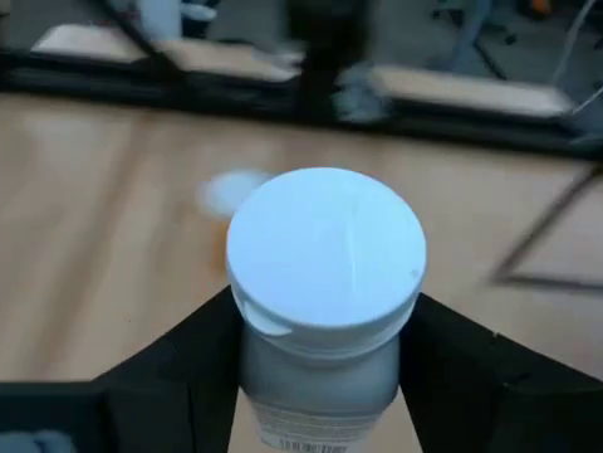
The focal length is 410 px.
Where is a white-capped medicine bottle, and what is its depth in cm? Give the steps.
Location: (328, 253)
Endpoints: (240, 310), (411, 310)
Apparent span = 411 − 240 = 171 px
Real span ≈ 3.1 cm
Distance from the camera = focal length × real span / apparent span = 410 × 3.1 / 171 = 7.4 cm
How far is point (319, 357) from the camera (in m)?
0.074
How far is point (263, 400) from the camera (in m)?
0.088
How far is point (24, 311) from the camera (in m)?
0.272
